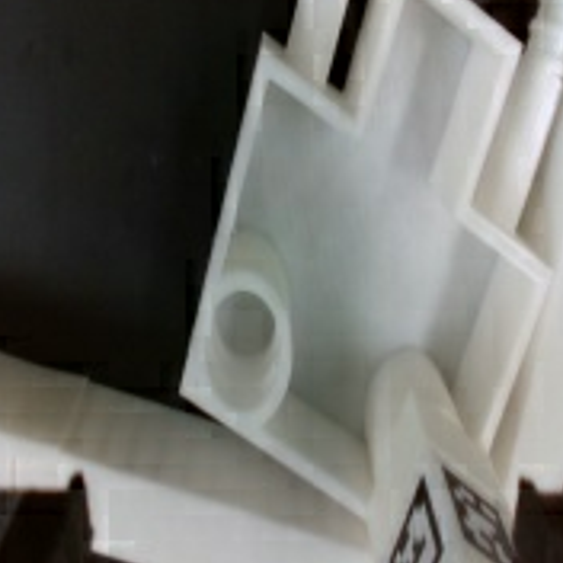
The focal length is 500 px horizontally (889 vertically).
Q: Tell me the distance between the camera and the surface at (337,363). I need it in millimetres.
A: about 203 mm
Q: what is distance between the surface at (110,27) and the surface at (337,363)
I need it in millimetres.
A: about 111 mm
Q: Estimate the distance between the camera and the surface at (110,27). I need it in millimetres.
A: about 177 mm
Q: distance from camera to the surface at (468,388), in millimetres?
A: about 195 mm
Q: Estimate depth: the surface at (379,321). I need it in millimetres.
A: about 201 mm
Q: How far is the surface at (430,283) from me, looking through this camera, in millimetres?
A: about 198 mm
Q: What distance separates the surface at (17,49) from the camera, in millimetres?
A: about 177 mm
